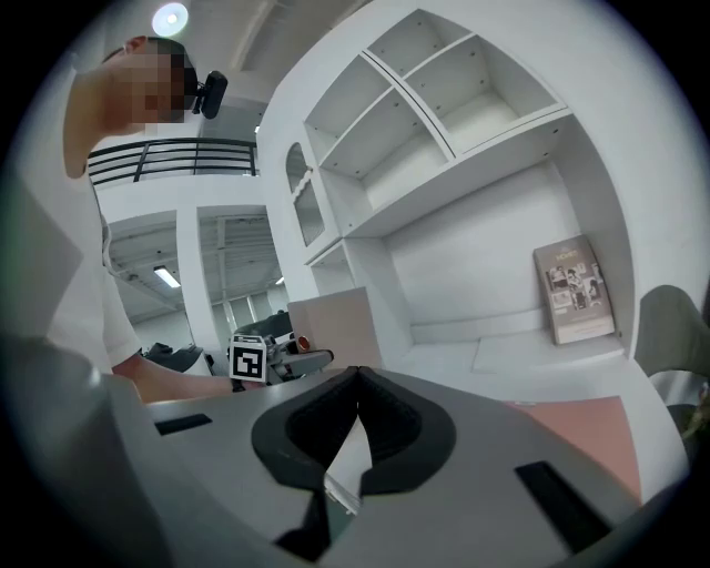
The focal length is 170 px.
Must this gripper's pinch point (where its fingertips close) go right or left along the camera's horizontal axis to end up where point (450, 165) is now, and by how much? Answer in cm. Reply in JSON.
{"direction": "right", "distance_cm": 20.8}

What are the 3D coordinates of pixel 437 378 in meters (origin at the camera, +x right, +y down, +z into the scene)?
(0.228, 0.269, 0.417)

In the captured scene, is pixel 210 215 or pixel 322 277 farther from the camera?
pixel 210 215

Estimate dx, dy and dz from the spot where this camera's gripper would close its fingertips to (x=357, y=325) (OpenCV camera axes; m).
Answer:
(0.006, 0.028, 0.221)

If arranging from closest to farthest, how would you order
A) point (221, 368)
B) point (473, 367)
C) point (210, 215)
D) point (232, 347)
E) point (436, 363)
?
point (232, 347), point (473, 367), point (436, 363), point (221, 368), point (210, 215)

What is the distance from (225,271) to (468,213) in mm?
4488

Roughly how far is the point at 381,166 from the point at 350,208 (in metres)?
0.260

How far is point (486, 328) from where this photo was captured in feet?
1.617

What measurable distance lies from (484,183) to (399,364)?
2.234ft

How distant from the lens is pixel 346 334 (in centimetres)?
32.1

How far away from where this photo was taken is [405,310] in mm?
721

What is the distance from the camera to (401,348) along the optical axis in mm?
641

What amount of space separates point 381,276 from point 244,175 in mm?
2181

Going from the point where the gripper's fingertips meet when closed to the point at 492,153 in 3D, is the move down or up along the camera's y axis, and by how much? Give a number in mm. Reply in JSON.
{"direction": "up", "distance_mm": 335}

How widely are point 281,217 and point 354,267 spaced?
1257 millimetres

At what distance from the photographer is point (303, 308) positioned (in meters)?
0.313

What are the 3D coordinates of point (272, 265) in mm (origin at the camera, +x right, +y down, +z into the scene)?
(-2347, -525, 4285)

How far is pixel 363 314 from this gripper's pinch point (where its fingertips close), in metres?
0.223

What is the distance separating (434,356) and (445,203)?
21.42 inches

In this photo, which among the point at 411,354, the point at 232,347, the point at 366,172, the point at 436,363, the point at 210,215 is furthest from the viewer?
the point at 210,215

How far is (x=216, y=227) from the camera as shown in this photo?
180.0cm

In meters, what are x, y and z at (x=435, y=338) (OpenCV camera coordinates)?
(0.320, 0.224, 0.641)

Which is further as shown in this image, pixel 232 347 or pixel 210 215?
pixel 210 215

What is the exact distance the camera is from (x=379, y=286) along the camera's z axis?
638 millimetres

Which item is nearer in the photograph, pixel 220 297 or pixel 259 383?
pixel 259 383

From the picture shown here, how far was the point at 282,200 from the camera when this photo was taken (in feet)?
4.461

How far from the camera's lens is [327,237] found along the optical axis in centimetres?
60.4
